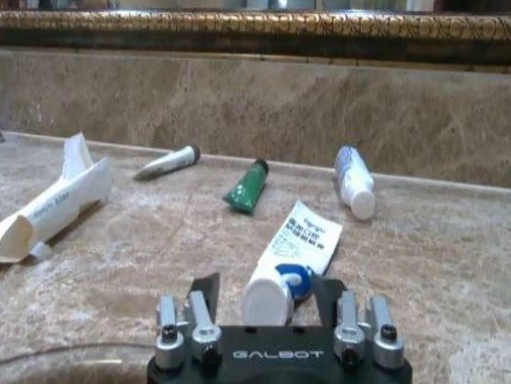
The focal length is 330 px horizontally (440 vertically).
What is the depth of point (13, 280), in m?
0.252
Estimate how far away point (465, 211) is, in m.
0.397
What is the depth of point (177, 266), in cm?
27.7
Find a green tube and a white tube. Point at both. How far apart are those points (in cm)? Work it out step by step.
Green tube: at (243, 196), depth ≈ 37.4 cm
White tube: at (82, 183), depth ≈ 33.2 cm
Offset across the image ≈ 16.4 cm
Depth offset = 37.4 − 33.2 = 4.2 cm
Straight-line distance = √(offset across the image² + depth offset²) = √(16.4² + 4.2²) = 16.9 cm
